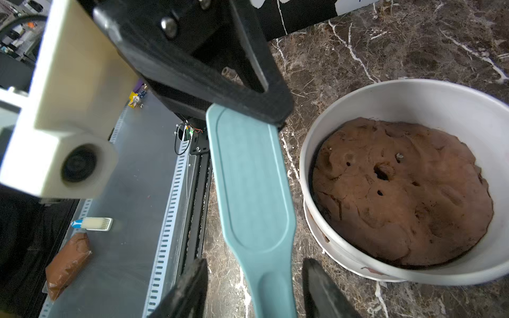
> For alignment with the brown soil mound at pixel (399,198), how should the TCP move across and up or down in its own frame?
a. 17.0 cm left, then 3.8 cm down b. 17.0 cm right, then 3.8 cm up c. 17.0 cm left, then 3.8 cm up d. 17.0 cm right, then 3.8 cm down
d
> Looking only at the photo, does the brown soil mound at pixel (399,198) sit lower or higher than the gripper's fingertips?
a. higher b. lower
a
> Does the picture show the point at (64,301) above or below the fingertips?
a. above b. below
b
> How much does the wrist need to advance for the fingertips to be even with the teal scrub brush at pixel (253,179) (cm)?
0.7 cm
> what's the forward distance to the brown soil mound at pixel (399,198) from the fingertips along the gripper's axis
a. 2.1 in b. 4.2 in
b
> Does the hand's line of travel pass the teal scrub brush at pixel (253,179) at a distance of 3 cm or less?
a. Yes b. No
b
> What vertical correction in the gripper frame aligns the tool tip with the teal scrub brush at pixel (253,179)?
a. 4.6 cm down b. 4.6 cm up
b
